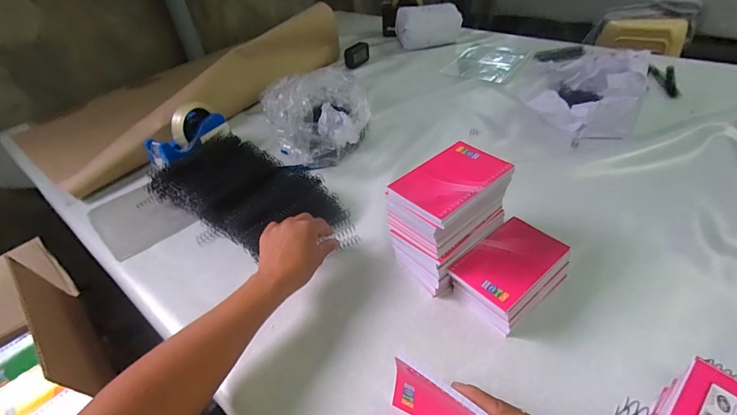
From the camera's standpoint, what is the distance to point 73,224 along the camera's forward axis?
61.8 cm

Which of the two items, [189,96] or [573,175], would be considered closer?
[573,175]

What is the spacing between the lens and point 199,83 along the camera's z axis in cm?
80.8

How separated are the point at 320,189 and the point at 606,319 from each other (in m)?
0.427

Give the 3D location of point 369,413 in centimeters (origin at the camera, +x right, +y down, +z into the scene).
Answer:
(0.1, 20.9, 36.8)

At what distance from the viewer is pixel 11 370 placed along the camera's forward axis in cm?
56.9

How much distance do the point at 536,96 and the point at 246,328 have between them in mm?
689

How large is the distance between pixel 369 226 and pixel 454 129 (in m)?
0.337

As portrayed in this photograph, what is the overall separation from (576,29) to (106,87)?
2330 mm

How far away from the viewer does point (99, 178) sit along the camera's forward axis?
677 millimetres

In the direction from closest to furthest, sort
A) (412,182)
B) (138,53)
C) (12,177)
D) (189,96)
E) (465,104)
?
1. (412,182)
2. (189,96)
3. (465,104)
4. (12,177)
5. (138,53)

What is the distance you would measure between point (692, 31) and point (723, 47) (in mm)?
144

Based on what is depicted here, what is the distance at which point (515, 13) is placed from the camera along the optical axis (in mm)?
2158

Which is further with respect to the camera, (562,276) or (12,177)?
(12,177)

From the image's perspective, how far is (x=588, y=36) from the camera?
1860mm

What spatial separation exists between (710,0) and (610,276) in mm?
1912

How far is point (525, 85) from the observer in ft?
2.706

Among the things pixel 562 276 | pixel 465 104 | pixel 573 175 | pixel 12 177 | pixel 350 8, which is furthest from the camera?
pixel 350 8

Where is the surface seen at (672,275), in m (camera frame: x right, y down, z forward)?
(0.409, 0.091, 0.488)

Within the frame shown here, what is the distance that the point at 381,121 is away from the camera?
2.699 feet

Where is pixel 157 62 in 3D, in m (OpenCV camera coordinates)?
(-0.710, -0.489, 1.219)

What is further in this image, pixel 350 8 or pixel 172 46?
pixel 350 8

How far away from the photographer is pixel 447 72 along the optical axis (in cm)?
102.7
